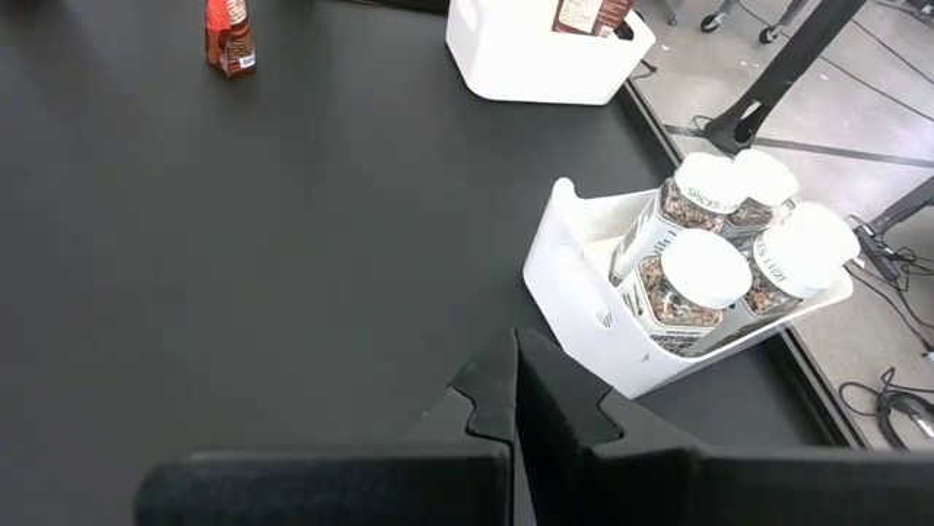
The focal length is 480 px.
x, y, z in m of the white lid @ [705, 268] relative to the camera (x right, y down, z forward)?
0.125, 0.001, 0.249

